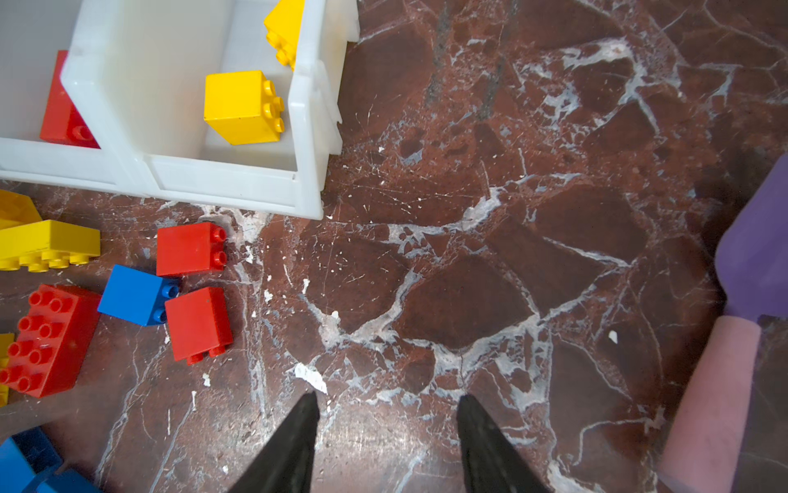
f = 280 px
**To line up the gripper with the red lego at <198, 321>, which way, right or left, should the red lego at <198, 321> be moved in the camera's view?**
Right

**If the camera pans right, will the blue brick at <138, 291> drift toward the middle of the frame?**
No

